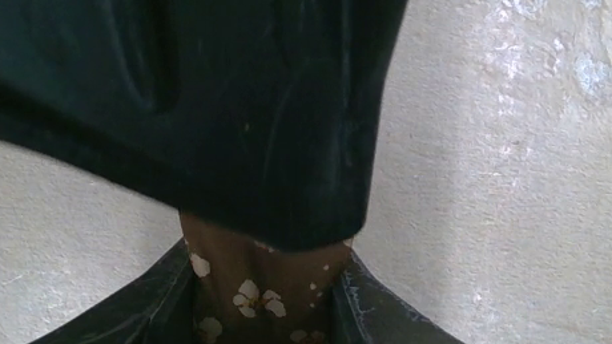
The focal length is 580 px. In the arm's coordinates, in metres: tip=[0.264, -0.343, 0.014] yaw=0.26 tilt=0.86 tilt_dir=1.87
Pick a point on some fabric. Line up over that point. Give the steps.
Fabric: at (260, 316)
Spot straight below the gripper: (268, 240)
Gap right in the picture ≈ 0.001 m
Gap up in the picture ≈ -0.011 m
Picture right, in the arm's axes = (cos(yaw), sin(yaw)) = (cos(0.26), sin(0.26)) = (0.966, 0.257)
Picture up, in the arm's axes = (-sin(yaw), cos(yaw)) = (-0.257, 0.966)
Move = gap right × picture right + gap up × picture up = 0.001 × (0.966, 0.257) + (-0.011) × (-0.257, 0.966) = (0.004, -0.010) m
New position = tip + move = (0.264, -0.343) + (0.004, -0.010) = (0.268, -0.353) m
Distance to move = √(0.004² + (-0.010)²) = 0.011 m
Lined up before moving (within 0.02 m)? 0.011 < 0.02, so yes
